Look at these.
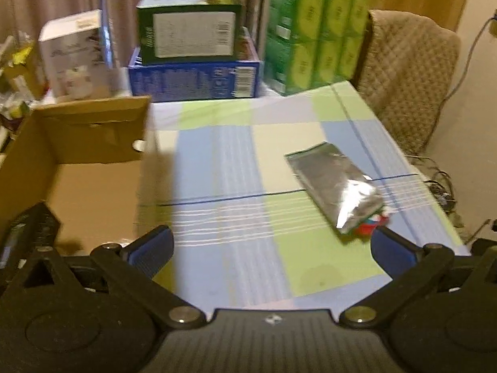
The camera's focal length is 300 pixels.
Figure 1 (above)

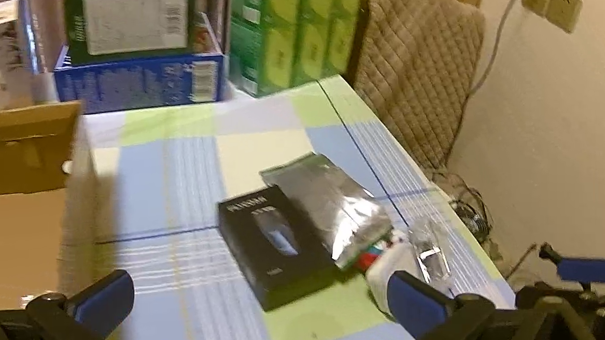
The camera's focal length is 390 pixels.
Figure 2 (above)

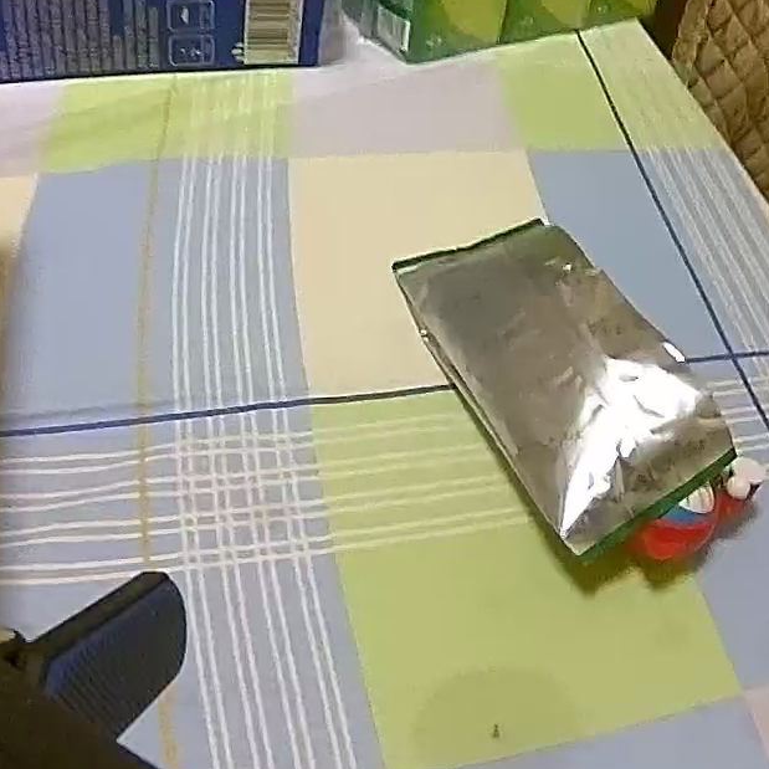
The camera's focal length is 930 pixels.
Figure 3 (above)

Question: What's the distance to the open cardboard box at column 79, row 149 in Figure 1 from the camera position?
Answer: 43.6 centimeters

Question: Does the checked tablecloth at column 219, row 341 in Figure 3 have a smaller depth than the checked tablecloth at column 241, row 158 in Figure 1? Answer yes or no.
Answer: Yes

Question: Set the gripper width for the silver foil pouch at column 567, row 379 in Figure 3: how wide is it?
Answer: 8.2 centimeters

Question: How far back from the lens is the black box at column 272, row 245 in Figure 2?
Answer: 38.9 centimeters

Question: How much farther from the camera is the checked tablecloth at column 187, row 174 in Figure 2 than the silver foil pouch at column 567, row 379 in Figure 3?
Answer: 14.1 centimeters

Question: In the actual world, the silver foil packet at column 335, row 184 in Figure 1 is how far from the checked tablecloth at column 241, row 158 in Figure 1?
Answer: 17.6 centimeters

